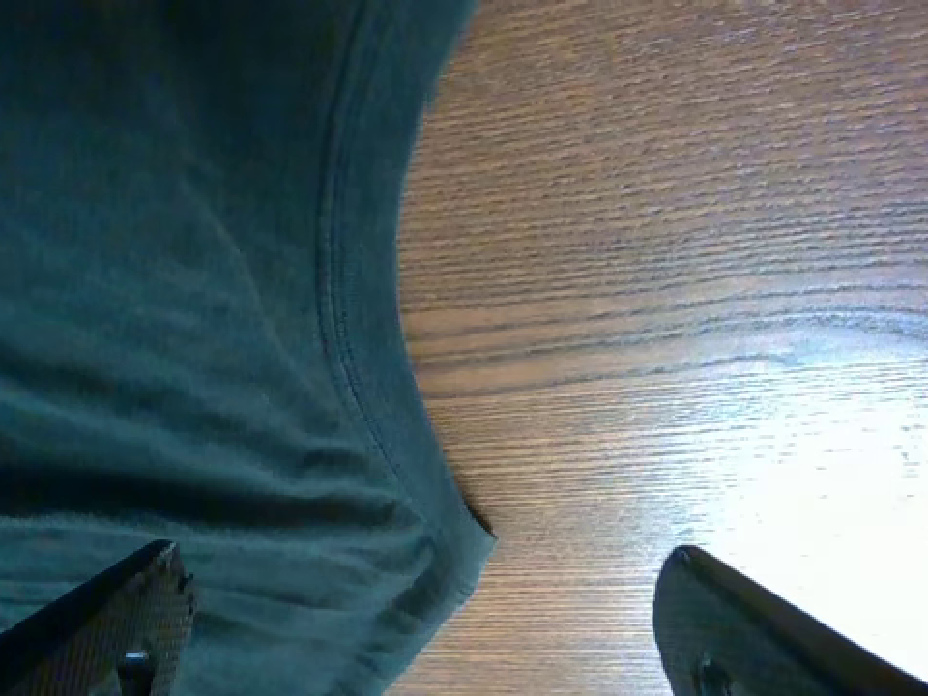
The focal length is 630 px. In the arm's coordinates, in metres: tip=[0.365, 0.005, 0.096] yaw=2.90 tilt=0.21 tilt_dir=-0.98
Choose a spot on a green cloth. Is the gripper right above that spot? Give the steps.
Green cloth: at (111, 377)
Going straight down, the gripper lands at: (476, 364)
Gap right in the image ≈ -0.121 m
Gap up in the image ≈ -0.008 m
Image right, in the arm's axes = (cos(yaw), sin(yaw)) = (cos(2.90), sin(2.90)) = (-0.971, 0.239)
Image up, in the arm's axes = (-sin(yaw), cos(yaw)) = (-0.239, -0.971)
Move = gap right × image right + gap up × image up = -0.121 × (-0.971, 0.239) + (-0.008) × (-0.239, -0.971) = (0.119, -0.021) m
Target = tip + move = (0.365, 0.005) + (0.119, -0.021) = (0.484, -0.016) m
Distance to move = √(0.119² + (-0.021)²) = 0.121 m
Lined up (within 0.02 m)? 0.121 ≥ 0.02, so no
